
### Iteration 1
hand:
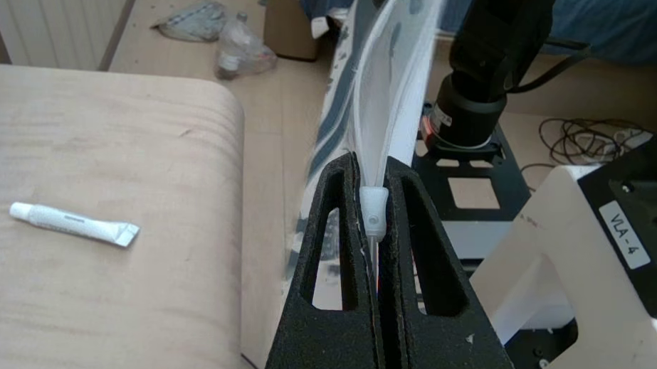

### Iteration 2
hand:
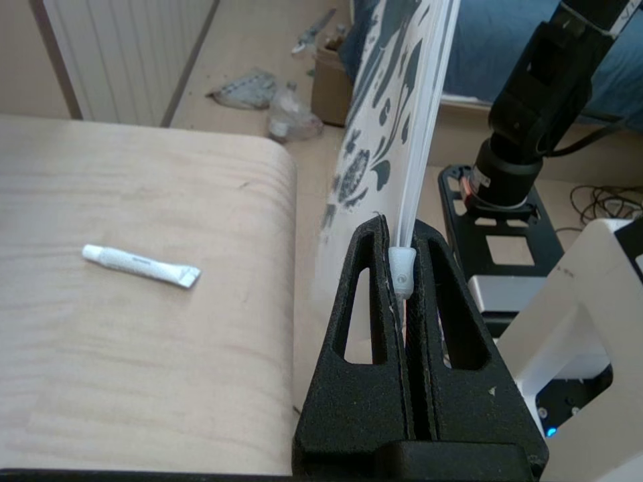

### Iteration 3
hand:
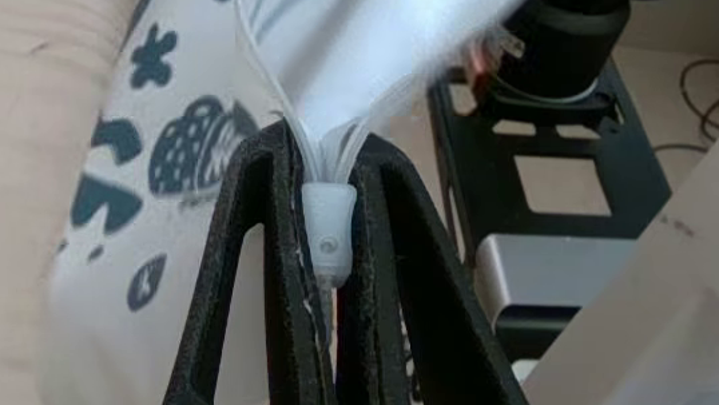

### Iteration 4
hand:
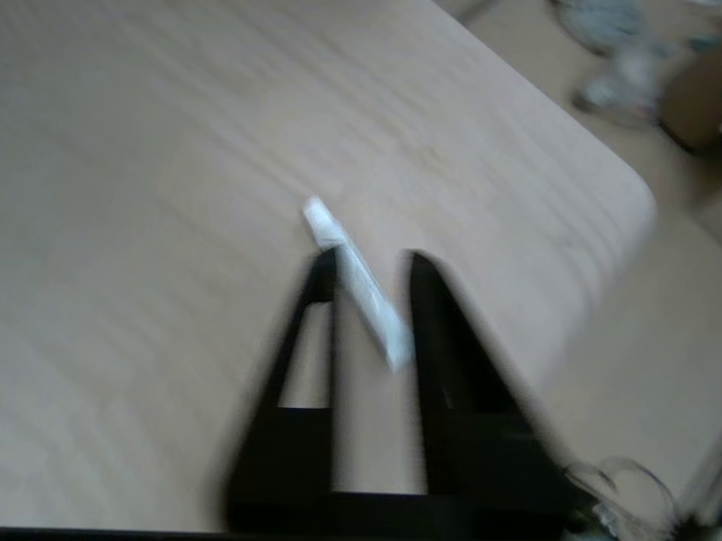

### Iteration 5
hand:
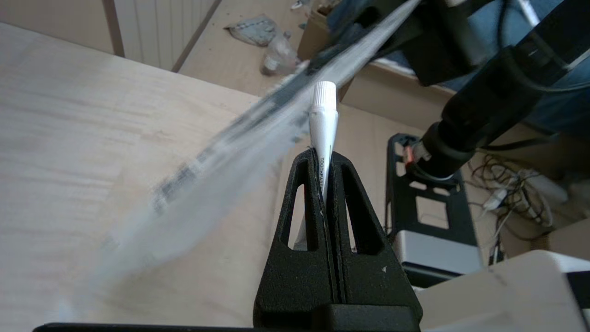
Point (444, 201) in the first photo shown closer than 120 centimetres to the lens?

yes

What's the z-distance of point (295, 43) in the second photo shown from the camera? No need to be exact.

I'd estimate 212 centimetres.

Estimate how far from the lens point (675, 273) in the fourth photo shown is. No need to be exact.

About 123 centimetres from the camera.

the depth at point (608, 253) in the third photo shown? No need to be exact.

Point (608, 253) in the third photo shown sits about 56 centimetres away.

